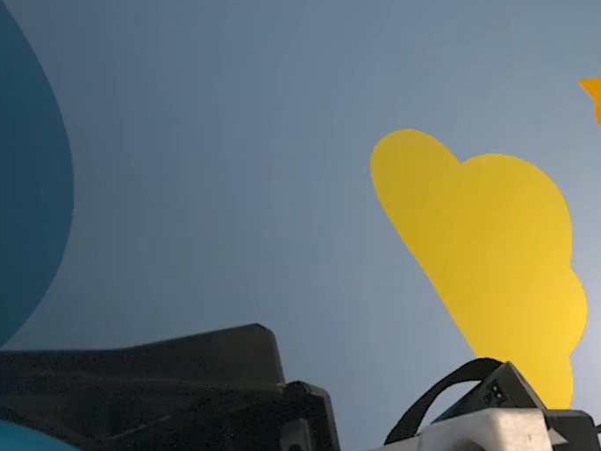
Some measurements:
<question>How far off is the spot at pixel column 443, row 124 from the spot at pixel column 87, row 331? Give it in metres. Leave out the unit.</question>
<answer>0.437</answer>
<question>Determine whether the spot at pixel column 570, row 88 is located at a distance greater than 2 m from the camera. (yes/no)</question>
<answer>no</answer>
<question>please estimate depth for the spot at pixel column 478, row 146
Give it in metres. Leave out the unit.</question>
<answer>0.660</answer>
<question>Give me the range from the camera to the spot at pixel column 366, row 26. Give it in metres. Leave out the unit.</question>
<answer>0.675</answer>
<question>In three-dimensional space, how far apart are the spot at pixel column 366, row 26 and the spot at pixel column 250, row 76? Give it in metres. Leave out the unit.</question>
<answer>0.125</answer>
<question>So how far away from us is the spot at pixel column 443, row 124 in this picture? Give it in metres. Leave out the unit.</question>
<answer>0.666</answer>
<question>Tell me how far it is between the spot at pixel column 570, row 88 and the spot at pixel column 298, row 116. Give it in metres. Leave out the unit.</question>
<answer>0.288</answer>
